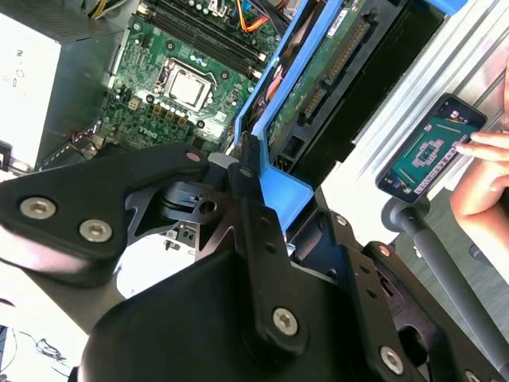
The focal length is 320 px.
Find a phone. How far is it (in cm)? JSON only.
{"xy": [428, 150], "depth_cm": 46.6}
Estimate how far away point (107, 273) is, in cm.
6.5
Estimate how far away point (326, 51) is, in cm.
12.1
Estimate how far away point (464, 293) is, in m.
0.445
